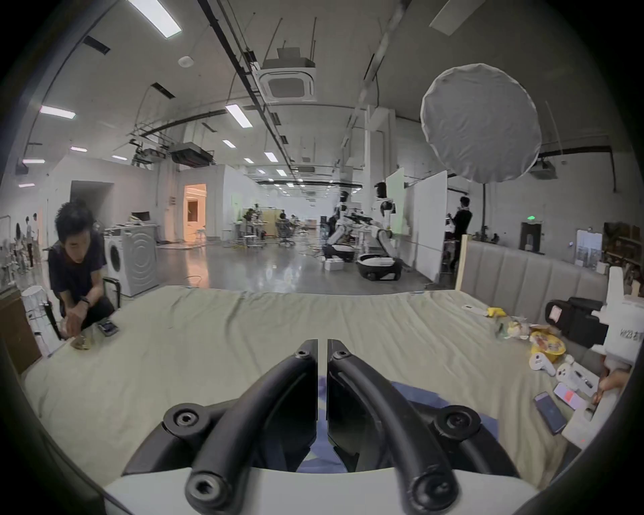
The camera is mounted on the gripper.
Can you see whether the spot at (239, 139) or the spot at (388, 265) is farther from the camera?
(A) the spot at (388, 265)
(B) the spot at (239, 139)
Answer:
(B)
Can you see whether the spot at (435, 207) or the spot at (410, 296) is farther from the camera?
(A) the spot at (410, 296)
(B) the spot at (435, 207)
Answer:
(B)
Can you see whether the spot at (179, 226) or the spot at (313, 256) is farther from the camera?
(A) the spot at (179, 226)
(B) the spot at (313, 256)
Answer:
(A)
